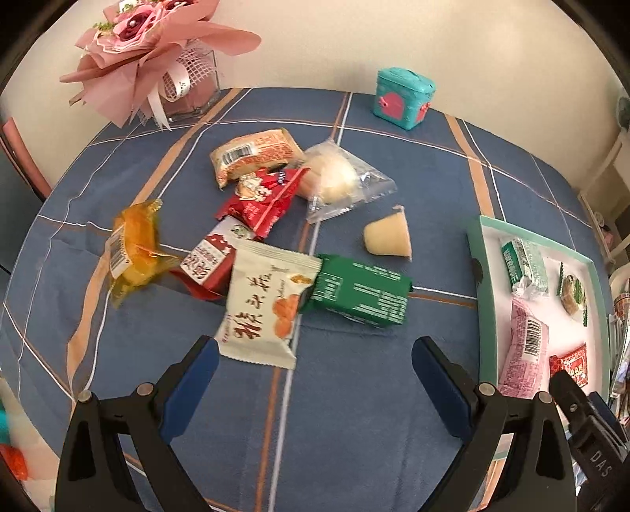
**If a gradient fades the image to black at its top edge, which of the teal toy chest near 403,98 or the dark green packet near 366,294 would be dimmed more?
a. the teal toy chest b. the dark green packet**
a. the teal toy chest

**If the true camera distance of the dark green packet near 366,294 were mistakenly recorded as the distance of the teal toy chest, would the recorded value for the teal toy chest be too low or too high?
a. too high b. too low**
b. too low

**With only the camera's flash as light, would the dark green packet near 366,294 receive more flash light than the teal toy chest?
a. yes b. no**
a. yes

